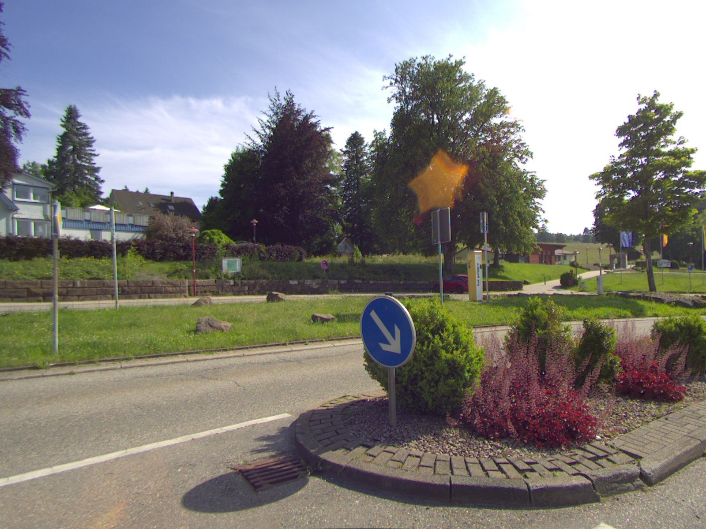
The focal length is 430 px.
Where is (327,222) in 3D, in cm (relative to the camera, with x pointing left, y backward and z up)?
(381, -6605, 615)

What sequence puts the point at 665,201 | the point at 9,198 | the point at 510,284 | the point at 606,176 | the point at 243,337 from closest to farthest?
the point at 243,337
the point at 665,201
the point at 606,176
the point at 9,198
the point at 510,284

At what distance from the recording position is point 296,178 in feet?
202

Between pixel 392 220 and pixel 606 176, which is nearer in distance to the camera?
pixel 606 176

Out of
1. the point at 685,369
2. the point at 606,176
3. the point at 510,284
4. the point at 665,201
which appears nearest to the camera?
the point at 685,369

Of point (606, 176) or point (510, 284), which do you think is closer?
point (606, 176)

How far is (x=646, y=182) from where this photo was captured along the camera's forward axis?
2152 cm

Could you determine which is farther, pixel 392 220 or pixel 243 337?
pixel 392 220

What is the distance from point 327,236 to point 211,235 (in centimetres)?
3482

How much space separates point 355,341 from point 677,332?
593 cm

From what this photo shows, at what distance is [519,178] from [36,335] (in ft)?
131

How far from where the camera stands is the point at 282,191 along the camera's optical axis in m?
59.8

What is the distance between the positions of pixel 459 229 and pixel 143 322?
3409cm

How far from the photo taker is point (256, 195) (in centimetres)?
5979

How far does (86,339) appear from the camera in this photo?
816 centimetres

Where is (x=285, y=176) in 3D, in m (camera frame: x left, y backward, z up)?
(9.37, -60.74, 11.72)

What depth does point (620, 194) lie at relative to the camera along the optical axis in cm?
2259

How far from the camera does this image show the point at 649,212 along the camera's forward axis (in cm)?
2139

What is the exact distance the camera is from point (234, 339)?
8968mm

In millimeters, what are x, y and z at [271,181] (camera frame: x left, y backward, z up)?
(12138, -65353, 11938)

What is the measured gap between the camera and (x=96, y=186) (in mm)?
71851

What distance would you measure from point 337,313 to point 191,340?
4.41 m

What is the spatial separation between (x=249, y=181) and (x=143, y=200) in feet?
87.8
